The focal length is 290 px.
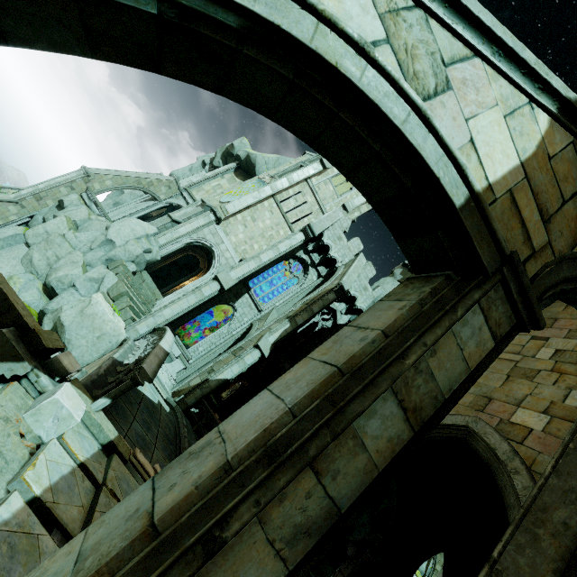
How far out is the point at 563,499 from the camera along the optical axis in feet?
10.8

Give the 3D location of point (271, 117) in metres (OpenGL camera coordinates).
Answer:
(-0.14, 1.39, -2.36)

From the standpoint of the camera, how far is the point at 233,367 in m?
15.0

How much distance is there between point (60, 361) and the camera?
4.79 meters

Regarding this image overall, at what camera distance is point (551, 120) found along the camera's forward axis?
3.03 meters

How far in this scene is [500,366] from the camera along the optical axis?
680 cm

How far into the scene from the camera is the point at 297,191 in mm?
23859

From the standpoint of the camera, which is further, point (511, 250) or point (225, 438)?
point (511, 250)

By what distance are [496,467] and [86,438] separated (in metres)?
6.75

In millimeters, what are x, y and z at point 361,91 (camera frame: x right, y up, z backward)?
(516, 1383, -2025)

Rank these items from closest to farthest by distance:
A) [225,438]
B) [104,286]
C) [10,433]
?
[225,438] < [10,433] < [104,286]

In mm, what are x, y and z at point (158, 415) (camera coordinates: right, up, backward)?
(-4043, -3931, -8953)

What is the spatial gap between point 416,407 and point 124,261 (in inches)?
741

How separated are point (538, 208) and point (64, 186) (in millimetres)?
26789

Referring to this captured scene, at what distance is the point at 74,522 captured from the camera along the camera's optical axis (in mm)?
3223

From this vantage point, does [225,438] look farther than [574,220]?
No

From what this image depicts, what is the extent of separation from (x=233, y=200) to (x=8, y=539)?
68.0 feet

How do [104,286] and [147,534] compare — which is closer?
[147,534]

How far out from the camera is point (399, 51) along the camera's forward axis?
7.25 feet

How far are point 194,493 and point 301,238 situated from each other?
16.3 metres

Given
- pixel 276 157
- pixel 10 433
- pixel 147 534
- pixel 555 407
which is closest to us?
pixel 147 534

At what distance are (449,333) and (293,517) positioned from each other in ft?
5.54

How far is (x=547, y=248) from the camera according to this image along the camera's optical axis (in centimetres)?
289
